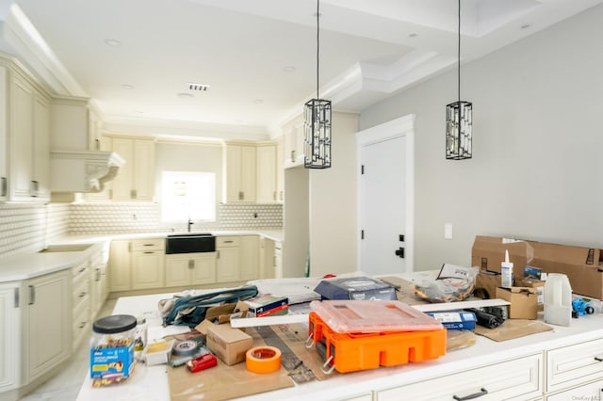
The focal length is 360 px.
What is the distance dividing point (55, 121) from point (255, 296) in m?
3.21

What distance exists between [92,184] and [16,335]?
1.68m

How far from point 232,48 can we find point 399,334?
9.07 ft

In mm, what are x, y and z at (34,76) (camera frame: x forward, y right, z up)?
(3037, -2272, 1054)

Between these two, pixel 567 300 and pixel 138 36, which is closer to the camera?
pixel 567 300

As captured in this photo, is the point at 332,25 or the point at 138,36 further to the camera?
the point at 138,36

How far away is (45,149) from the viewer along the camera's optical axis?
342cm

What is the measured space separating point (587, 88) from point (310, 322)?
2117 millimetres

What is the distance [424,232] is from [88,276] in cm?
338

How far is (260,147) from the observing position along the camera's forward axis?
600cm

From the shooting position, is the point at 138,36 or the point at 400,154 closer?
the point at 138,36

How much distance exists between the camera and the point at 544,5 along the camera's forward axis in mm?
2039

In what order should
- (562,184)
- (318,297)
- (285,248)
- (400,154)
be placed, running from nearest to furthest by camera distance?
(318,297) → (562,184) → (400,154) → (285,248)

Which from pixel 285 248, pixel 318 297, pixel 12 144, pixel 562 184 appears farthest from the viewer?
pixel 285 248

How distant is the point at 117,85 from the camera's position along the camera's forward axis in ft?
13.1

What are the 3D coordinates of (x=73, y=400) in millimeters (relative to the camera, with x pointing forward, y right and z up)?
(2600, -1657, -1458)

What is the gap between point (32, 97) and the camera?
309 centimetres

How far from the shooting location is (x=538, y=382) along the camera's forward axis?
4.48 ft

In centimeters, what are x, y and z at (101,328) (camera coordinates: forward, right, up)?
(101, -57, -36)

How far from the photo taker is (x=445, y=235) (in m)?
3.08

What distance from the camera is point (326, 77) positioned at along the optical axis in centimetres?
374

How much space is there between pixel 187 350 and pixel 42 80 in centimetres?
324

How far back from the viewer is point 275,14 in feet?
7.05
